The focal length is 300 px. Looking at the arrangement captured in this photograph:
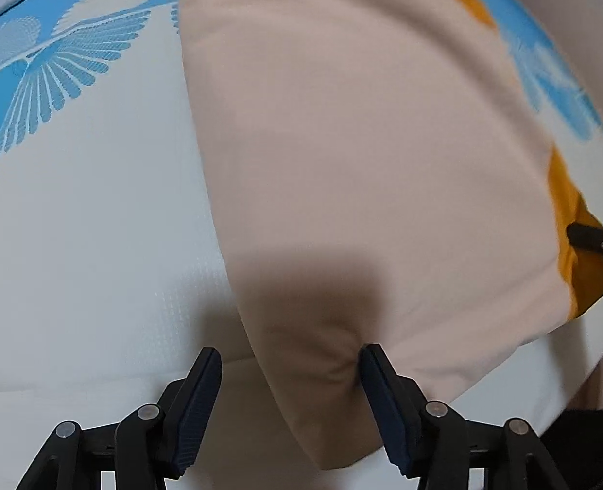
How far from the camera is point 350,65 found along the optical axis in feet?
0.500

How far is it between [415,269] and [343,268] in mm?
37

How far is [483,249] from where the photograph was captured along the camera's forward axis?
14.8 cm

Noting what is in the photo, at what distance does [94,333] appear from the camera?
127 mm

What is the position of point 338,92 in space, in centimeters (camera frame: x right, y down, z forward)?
(2.1, -8.5, 14.9)

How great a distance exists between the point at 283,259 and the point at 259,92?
0.091m

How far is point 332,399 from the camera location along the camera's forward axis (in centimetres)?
12.1

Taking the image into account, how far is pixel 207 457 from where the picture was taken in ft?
0.418

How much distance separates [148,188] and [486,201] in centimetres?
19.8

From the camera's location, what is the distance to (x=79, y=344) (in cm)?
12.3

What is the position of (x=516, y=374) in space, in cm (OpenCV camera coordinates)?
(18.2, 10.2, 18.5)

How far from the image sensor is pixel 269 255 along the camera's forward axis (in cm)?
13.4

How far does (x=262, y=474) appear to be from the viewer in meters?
0.131

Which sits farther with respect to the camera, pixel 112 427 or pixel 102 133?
pixel 102 133

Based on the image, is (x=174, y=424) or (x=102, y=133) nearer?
(x=174, y=424)

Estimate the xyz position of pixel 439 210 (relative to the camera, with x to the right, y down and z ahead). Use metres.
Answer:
(0.073, -0.020, 0.147)

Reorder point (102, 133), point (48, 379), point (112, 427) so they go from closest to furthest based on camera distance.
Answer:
point (112, 427) → point (48, 379) → point (102, 133)

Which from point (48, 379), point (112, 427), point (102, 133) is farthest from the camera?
point (102, 133)

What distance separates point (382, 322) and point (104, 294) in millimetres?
143

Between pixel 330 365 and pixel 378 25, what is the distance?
21.1 centimetres

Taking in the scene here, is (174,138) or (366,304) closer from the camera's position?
(366,304)

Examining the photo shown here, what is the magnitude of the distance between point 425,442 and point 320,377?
0.066m

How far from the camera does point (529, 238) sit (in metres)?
0.154
